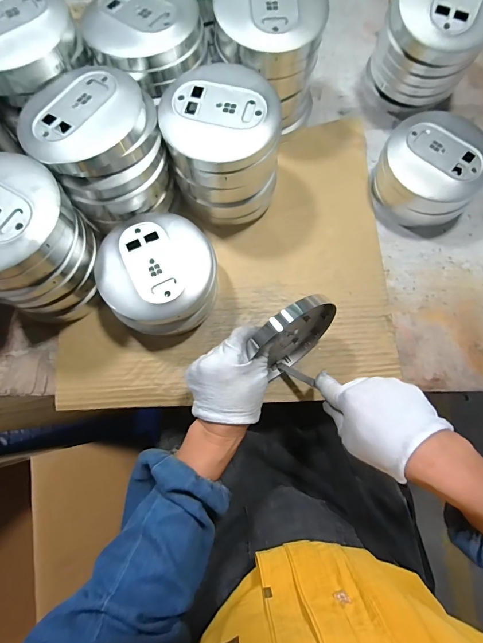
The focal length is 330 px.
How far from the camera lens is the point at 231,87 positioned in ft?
1.208

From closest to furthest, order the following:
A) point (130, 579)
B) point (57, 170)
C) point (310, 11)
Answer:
point (130, 579) → point (57, 170) → point (310, 11)

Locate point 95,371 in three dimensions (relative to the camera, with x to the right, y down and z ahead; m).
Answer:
(-0.191, 0.065, 0.438)

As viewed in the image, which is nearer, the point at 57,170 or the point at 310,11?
the point at 57,170

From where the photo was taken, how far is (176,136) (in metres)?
0.364

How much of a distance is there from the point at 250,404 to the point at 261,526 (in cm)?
15.5

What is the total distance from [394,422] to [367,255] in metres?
0.270

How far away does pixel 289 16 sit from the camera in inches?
15.07

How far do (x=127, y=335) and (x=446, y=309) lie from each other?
0.439 metres

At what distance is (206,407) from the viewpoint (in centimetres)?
33.0

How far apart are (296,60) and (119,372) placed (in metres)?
0.466

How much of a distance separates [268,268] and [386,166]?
20.3 cm

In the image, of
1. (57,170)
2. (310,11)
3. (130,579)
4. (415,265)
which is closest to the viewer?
(130,579)

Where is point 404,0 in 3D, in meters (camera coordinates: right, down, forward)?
(0.199, -0.393, 0.408)

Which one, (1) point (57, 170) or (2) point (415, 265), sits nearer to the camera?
(1) point (57, 170)

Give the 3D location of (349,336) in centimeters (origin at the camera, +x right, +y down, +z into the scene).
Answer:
(14.4, 2.0, 44.5)

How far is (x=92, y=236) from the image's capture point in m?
0.411

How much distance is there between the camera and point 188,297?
380mm

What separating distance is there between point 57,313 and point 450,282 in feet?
1.758

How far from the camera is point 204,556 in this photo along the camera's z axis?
32.2 centimetres

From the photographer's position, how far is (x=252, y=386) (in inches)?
12.91

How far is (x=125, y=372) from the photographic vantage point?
17.22 inches
